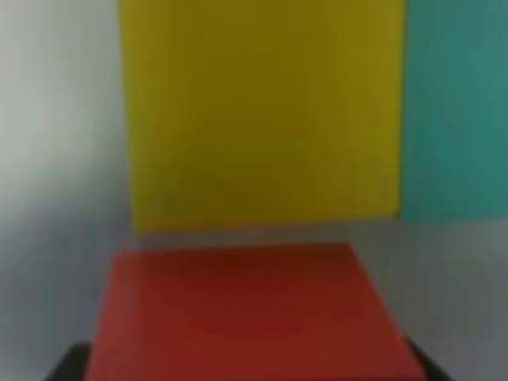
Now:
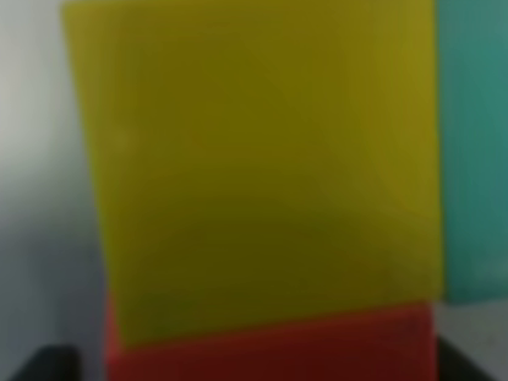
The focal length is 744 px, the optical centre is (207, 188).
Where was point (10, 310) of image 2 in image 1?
[68, 267]
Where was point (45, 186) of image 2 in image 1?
[95, 159]
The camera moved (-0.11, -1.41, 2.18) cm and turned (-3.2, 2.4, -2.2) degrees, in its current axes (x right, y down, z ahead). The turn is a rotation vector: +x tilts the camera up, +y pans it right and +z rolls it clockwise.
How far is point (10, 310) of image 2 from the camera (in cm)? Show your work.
Match in image 1: (68, 267)
Lens distortion: small
With the camera's turn undone = (68, 267) rotated by (3.2, -2.4, 2.2) degrees = (34, 220)
Parallax in y = 220 − 310 = -90 px
Pixels from centre = 220 − 188 = 32 px
Depth = (focal length × move down − pixels from centre × move ahead) ÷ parallax = (744 × (-1.41) − 32 × 2.18) ÷ (-90) = (-1049.04 − 69.76) ÷ (-90) = -1118.8 ÷ (-90) = 12.4 cm
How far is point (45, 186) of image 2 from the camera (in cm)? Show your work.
Match in image 1: (95, 159)
Lens distortion: small
With the camera's turn undone = (95, 159) rotated by (3.2, -2.4, 2.2) degrees = (64, 112)
Parallax in y = 112 − 186 = -74 px
Pixels from centre = 112 − 188 = -76 px
Depth = (focal length × move down − pixels from centre × move ahead) ÷ parallax = (744 × (-1.41) − (-76) × 2.18) ÷ (-74) = (-1049.04 − (-165.68)) ÷ (-74) = -883.36 ÷ (-74) = 11.9 cm
